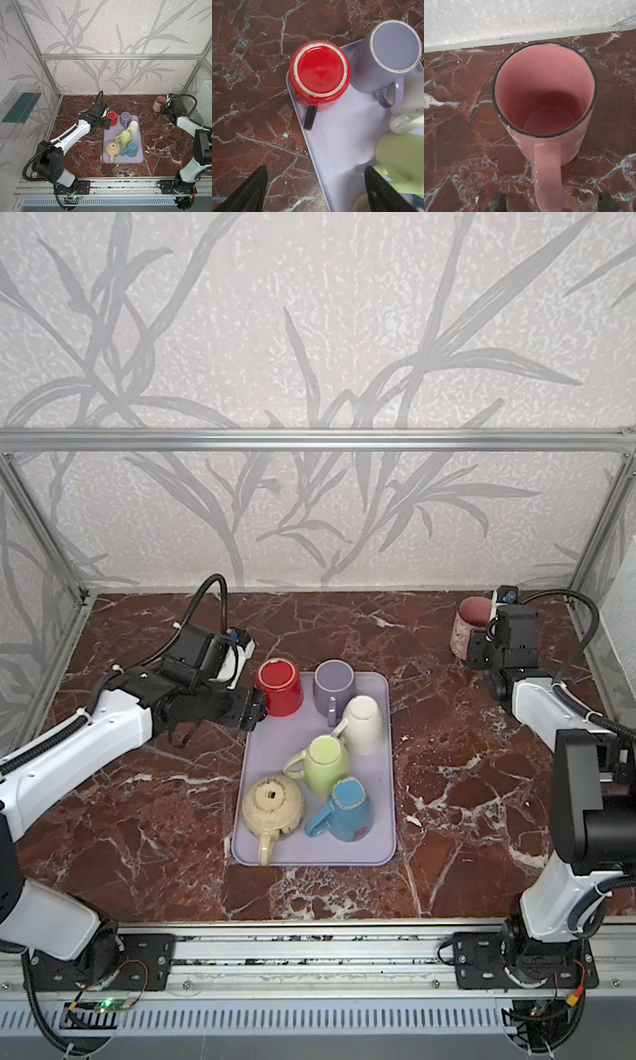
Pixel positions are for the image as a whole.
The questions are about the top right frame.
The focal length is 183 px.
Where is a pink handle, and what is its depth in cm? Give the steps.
Location: (548, 178)
Endpoints: (534, 179), (561, 177)
Span in pixels = √((561 − 534)² + (179 − 177)²) = 27 px
Actual span ≈ 1.8 cm
Distance from the camera = focal length × actual span ÷ span in pixels = 183 × 1.8 ÷ 27 = 12.2 cm
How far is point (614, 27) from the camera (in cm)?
36.5
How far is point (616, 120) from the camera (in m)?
0.257
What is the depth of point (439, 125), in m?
0.266
